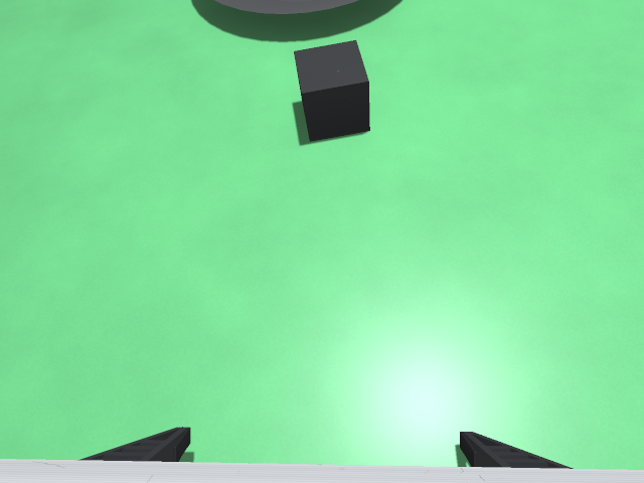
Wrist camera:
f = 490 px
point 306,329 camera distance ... 17.9 centimetres
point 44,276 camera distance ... 20.3 centimetres
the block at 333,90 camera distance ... 20.6 centimetres
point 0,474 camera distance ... 6.5 centimetres
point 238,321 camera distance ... 18.3 centimetres
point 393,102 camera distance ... 23.7 centimetres
